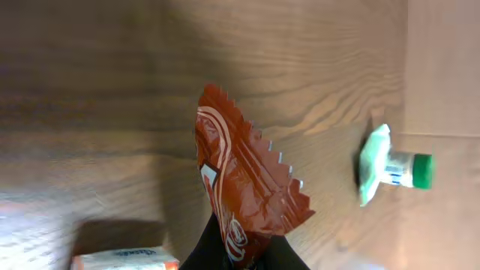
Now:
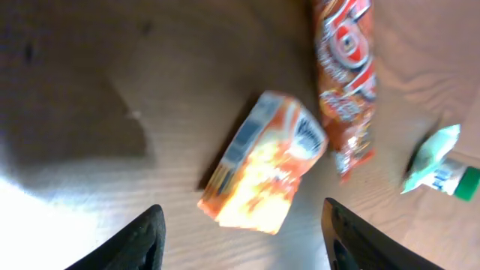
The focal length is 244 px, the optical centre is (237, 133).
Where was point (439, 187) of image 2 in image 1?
[398, 183]
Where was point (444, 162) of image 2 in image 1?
[391, 158]
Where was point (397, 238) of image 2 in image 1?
[389, 238]
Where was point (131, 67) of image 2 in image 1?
out of view
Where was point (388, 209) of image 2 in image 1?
[356, 226]
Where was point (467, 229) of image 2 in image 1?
[450, 206]
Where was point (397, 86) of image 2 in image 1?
[286, 133]
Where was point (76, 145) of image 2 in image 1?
out of view
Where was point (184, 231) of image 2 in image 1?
out of view
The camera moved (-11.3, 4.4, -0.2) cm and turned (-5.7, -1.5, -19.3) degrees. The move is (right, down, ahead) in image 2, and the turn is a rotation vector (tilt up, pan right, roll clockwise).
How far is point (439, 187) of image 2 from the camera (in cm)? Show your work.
Same point in image 1: (398, 183)
Lens distortion: small
With the camera's turn undone = (398, 183) rotated by (5.7, 1.5, 19.3) degrees = (381, 210)
Disparity in x = 381 - 439 = -58 px
Pixels from centre = 381 - 237 = 144 px
Depth = (focal length × move right - pixels from centre × move ahead) / disparity = (244 × (-11.3) - 144 × (-0.2)) / (-58) = (-2757.2 - (-28.8)) / (-58) = -2728.4 / (-58) = 47.0 cm
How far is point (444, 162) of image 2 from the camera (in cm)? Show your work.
Same point in image 1: (391, 158)
Lens distortion: small
With the camera's turn undone = (391, 158) rotated by (5.7, 1.5, 19.3) degrees = (384, 185)
Disparity in x = 384 - 444 = -60 px
Pixels from centre = 384 - 237 = 147 px
Depth = (focal length × move right - pixels from centre × move ahead) / disparity = (244 × (-11.3) - 147 × (-0.2)) / (-60) = (-2757.2 - (-29.4)) / (-60) = -2727.8 / (-60) = 45.5 cm
